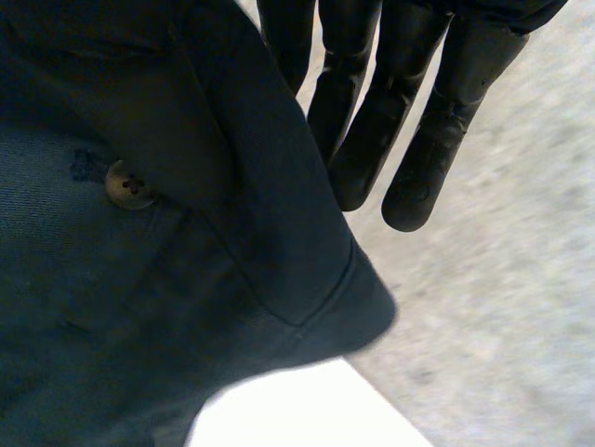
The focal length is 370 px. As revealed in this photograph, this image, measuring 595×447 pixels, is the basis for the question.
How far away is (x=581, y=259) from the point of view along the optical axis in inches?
18.50

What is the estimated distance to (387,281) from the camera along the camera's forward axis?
1.913ft

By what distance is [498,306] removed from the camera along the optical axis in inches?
20.03

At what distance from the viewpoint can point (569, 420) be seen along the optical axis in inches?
18.32

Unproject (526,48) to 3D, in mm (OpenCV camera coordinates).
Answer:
(330, -243, 515)

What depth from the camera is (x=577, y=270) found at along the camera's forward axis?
0.471 m

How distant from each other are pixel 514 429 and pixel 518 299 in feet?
0.574

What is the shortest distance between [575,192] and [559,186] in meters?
0.020

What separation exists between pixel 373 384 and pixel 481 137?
0.412 m

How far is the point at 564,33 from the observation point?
495mm

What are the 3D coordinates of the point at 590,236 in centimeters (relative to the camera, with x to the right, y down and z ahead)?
(38.2, 2.0, 46.7)

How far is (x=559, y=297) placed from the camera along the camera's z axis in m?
0.478

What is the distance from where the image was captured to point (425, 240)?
22.05 inches
